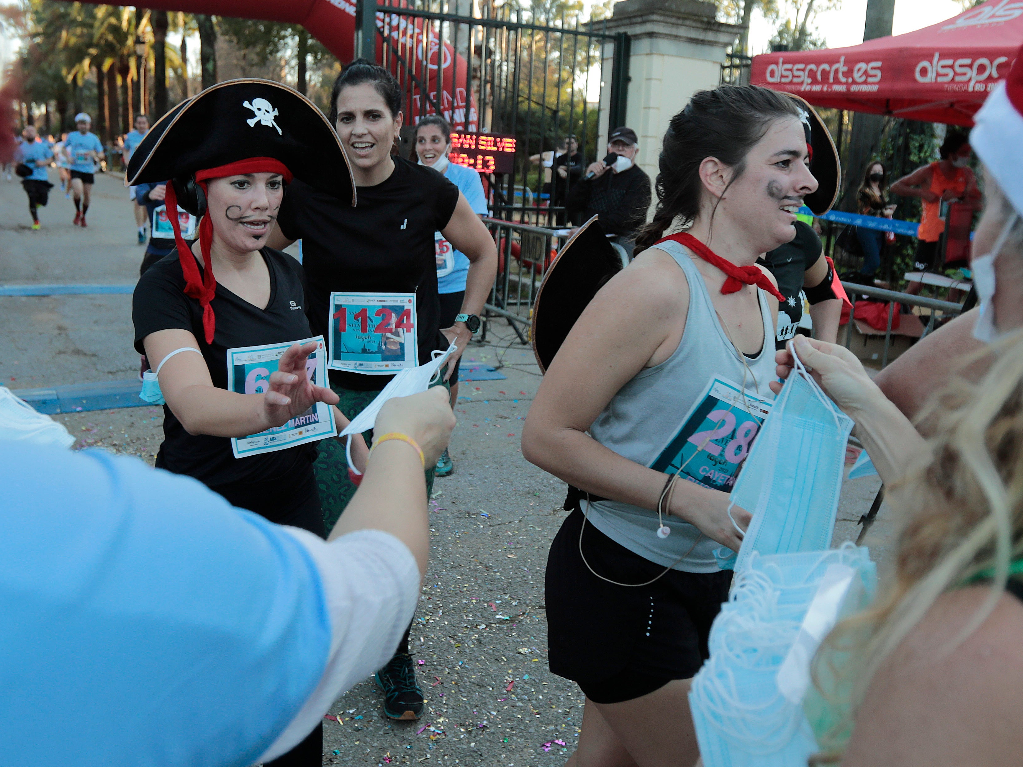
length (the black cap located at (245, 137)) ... 0.4m
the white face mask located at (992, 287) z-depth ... 1.0m
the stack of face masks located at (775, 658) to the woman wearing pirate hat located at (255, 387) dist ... 1.3m
